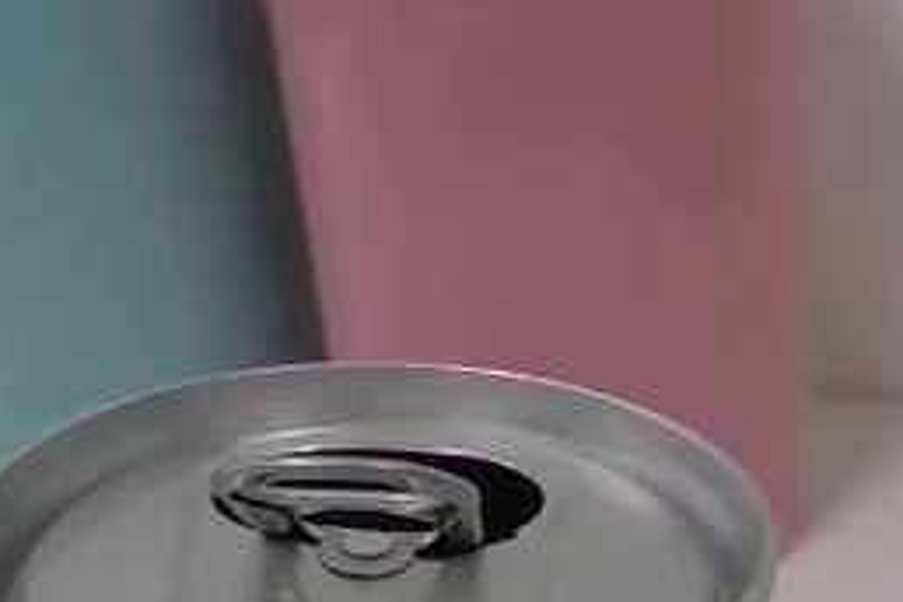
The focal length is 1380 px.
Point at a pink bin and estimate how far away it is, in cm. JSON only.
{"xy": [551, 82], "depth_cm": 33.8}
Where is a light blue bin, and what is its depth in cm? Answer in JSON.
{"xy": [71, 138], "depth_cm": 42.9}
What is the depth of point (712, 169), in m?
0.35
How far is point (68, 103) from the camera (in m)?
0.42
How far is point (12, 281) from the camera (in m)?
0.45
